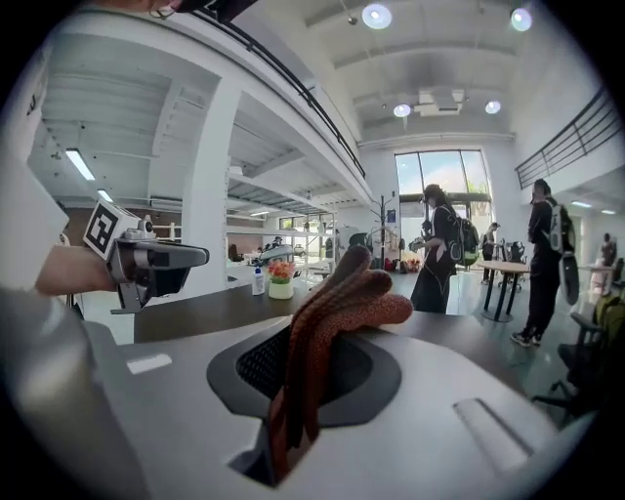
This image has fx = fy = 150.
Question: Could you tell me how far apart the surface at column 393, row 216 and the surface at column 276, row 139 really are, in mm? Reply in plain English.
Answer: The distance of the surface at column 393, row 216 from the surface at column 276, row 139 is about 4768 millimetres.

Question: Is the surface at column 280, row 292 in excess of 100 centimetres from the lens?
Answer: nope

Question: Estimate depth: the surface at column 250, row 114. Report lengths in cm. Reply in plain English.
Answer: In camera coordinates, the surface at column 250, row 114 has a depth of 121.0 centimetres.

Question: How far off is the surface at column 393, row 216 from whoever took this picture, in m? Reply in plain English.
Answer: The surface at column 393, row 216 lies at roughly 5.086 metres from the camera.

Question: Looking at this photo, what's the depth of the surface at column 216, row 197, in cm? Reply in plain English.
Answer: Relative to the camera, the surface at column 216, row 197 sits at a depth of 85.9 centimetres.

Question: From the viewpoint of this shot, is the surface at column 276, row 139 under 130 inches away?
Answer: yep

